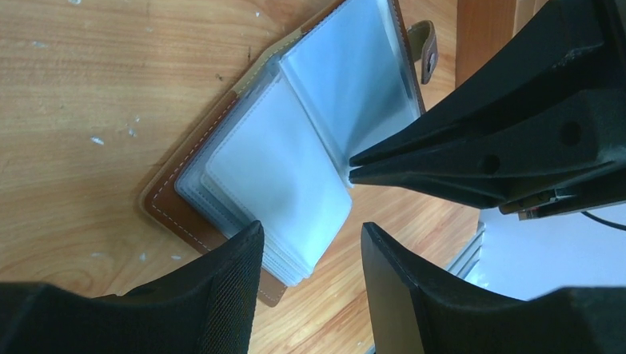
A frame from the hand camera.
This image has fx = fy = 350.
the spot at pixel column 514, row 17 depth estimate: 29.8 centimeters.
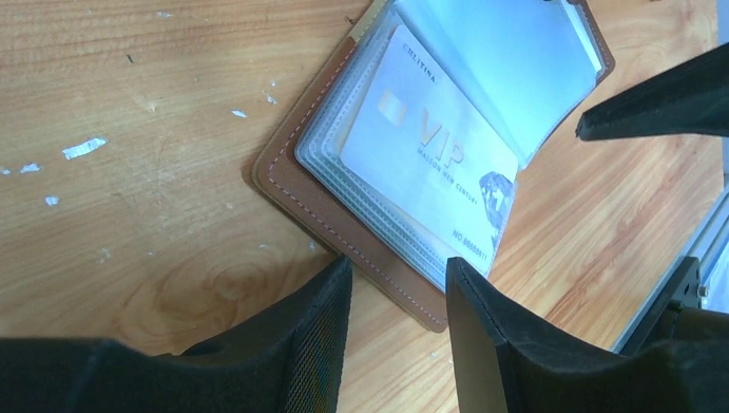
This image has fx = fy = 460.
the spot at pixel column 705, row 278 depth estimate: 45.5 centimeters.
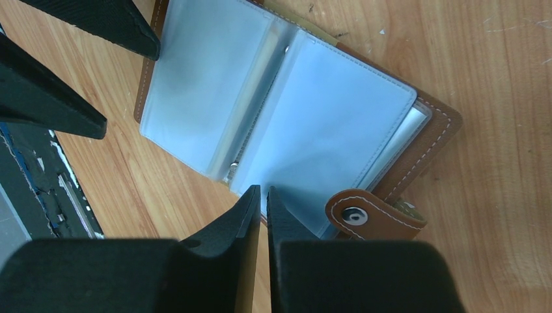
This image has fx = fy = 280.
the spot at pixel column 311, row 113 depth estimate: 12.6 centimeters.
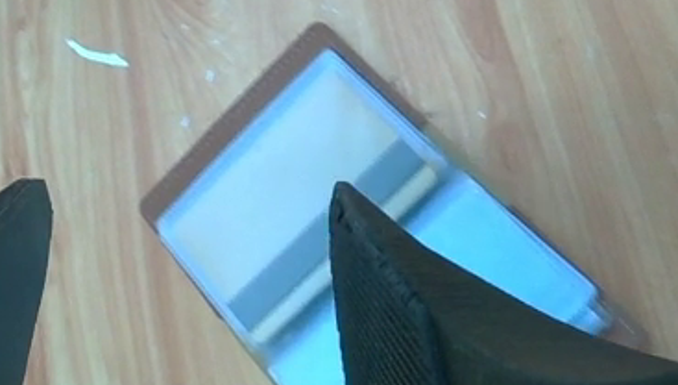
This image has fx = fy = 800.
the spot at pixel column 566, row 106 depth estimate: 28.1 centimeters.
